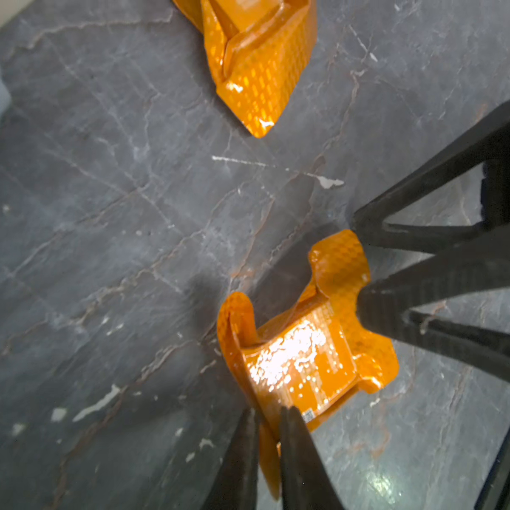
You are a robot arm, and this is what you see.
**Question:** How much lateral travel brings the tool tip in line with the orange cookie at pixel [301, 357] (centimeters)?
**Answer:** right: 1.2 centimeters

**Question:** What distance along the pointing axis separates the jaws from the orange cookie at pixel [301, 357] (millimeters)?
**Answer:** 13 millimeters

